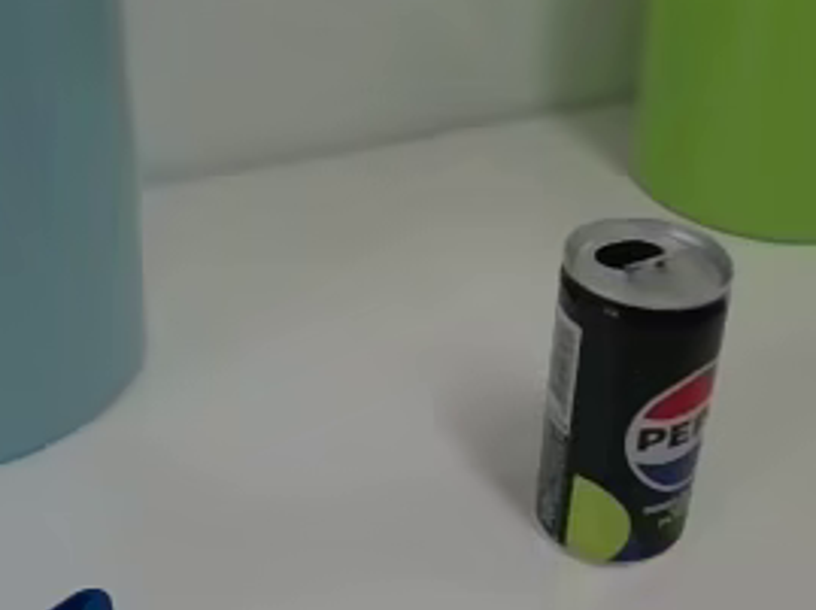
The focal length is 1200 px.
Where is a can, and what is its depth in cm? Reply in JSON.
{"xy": [638, 329], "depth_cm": 34.6}
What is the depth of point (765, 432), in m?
0.464
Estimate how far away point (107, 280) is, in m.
0.413
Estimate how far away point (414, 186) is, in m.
0.606
